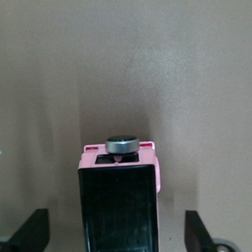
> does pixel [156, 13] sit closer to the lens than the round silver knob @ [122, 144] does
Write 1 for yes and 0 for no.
0
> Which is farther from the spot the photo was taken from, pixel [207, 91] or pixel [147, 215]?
Pixel [207, 91].
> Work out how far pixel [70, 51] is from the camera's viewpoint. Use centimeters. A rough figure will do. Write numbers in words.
Seventeen centimetres.
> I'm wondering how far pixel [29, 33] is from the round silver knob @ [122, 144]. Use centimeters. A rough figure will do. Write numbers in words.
Eleven centimetres.
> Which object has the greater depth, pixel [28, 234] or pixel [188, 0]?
Pixel [188, 0].
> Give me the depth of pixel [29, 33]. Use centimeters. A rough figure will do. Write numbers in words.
Seventeen centimetres.
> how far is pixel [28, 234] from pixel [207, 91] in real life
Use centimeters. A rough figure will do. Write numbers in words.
Fifteen centimetres.
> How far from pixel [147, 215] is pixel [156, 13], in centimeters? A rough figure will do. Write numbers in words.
Fourteen centimetres.
